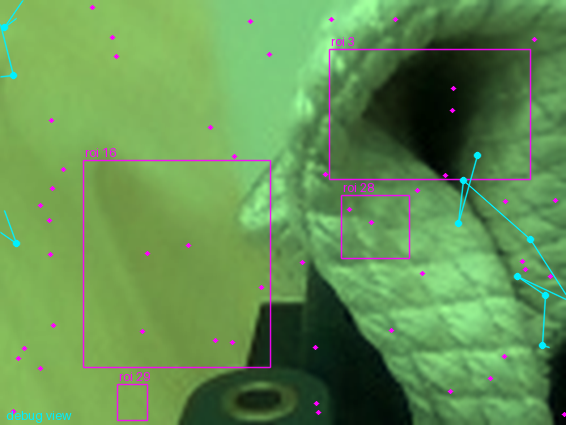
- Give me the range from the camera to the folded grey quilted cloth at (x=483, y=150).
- 3.1 inches.
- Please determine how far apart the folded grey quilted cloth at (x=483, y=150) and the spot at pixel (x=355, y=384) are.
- 0.9 inches.
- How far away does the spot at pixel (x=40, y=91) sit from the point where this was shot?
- 8.5 inches.
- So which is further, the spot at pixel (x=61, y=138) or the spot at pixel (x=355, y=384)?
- The spot at pixel (x=61, y=138).
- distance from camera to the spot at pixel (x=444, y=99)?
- 3.2 inches.
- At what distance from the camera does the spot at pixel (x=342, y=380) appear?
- 3.2 inches.
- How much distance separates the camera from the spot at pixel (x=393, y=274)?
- 3.0 inches.
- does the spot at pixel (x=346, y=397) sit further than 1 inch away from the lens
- Yes.
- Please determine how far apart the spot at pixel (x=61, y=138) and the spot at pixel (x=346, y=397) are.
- 5.6 inches.
